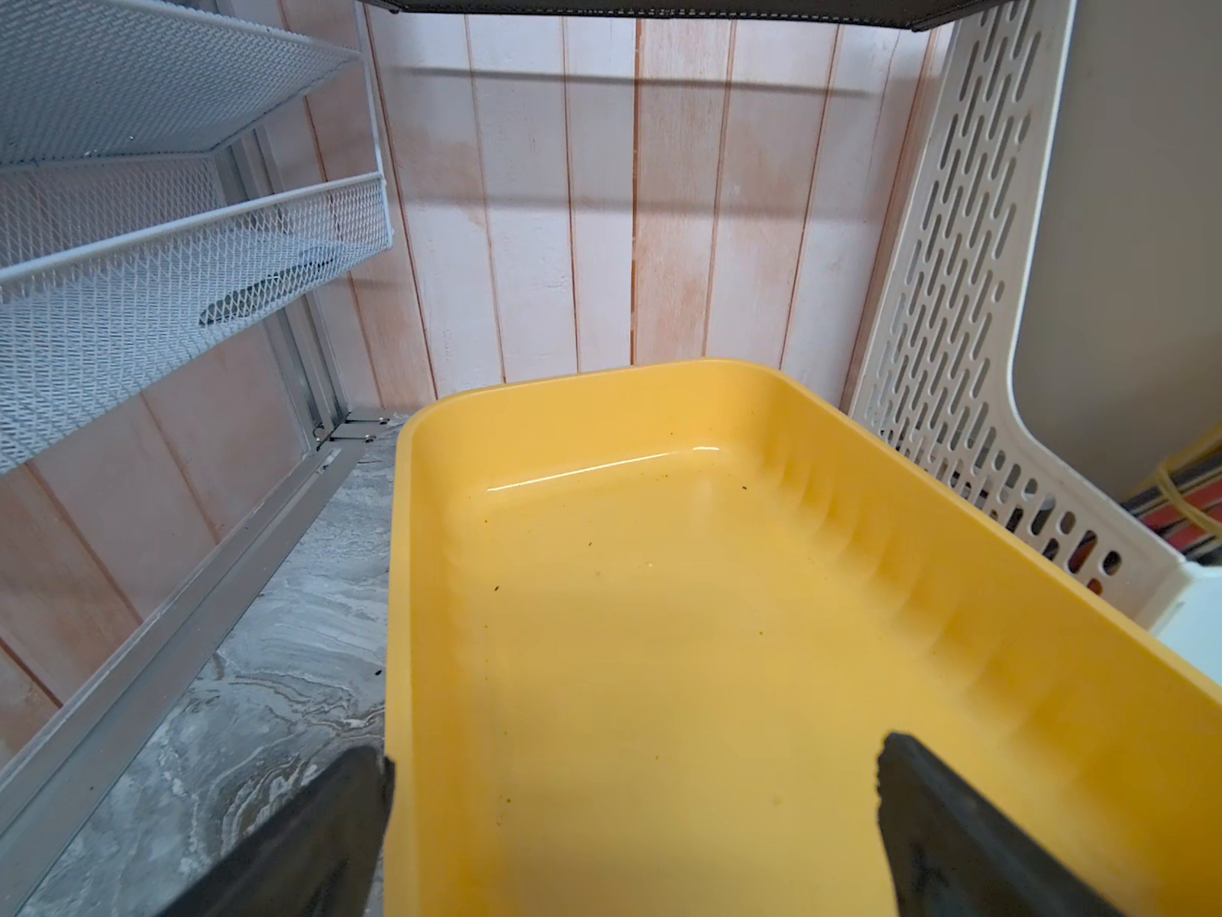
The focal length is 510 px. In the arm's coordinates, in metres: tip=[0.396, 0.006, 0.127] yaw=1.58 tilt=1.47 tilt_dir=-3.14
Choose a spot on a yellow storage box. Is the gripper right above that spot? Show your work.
Yellow storage box: at (696, 590)
Spot straight below the gripper: below the picture
Offset right in the picture ≈ 0.037 m
Offset up in the picture ≈ 0.152 m
Picture right, in the arm's axes = (cos(yaw), sin(yaw)) = (cos(1.58), sin(1.58)) = (-0.009, 1.000)
Picture up, in the arm's axes = (-sin(yaw), cos(yaw)) = (-1.000, -0.009)
Move = offset right × picture right + offset up × picture up = 0.037 × (-0.009, 1.000) + 0.152 × (-1.000, -0.009) = (-0.152, 0.036) m
Goal = tip + move = (0.396, 0.006) + (-0.152, 0.036) = (0.244, 0.042) m
Distance to move = √((-0.152)² + 0.036²) = 0.156 m
Lined up (within 0.02 m)? 0.156 ≥ 0.02, so no
